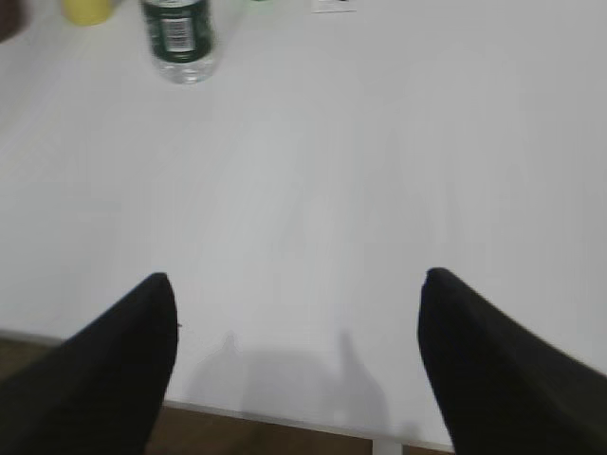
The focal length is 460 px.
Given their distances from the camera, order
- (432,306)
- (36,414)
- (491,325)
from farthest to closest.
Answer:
(432,306), (491,325), (36,414)

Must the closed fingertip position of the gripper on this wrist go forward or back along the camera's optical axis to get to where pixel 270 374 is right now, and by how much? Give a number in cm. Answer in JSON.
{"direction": "forward", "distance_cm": 14.4}

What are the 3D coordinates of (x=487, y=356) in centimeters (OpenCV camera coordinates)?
(3.2, 2.6, 8.3)

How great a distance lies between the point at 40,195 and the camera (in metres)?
0.33

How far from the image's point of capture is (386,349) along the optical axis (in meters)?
0.28

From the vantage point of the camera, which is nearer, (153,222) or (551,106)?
(153,222)

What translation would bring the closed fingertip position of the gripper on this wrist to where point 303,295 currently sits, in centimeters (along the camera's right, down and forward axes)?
(0.0, 2.8, 17.3)

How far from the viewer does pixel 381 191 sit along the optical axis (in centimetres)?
34.5

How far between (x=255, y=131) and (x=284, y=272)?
5.20 inches

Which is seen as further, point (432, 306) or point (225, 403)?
point (225, 403)

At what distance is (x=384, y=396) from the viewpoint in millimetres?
260

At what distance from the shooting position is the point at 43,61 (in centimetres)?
42.2

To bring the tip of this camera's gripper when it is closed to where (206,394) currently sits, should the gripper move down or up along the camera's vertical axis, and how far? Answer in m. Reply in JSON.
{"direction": "down", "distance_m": 0.076}

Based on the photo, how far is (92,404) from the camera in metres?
0.08

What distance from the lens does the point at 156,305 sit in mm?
105

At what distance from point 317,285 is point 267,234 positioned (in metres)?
0.05

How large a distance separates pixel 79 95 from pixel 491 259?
0.35 metres

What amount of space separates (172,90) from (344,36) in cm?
18.1

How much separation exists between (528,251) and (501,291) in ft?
0.13

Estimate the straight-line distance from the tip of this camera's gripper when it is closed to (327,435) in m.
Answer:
0.16

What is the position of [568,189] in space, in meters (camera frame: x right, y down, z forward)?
(0.197, -0.016, 0.352)

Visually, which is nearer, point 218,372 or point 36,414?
point 36,414

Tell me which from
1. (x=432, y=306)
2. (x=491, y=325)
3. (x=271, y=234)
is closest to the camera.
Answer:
(x=491, y=325)

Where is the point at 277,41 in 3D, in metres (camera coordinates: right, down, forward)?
(-0.028, -0.167, 0.462)

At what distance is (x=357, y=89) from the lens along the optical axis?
41.5 cm

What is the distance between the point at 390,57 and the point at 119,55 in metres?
0.25

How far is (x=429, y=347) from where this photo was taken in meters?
0.11
